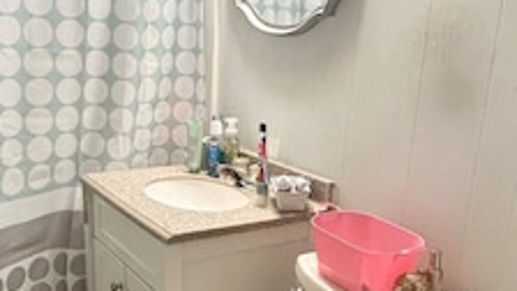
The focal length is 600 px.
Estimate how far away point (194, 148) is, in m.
1.944
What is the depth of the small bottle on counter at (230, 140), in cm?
192.3
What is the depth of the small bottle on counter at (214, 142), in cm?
192.2
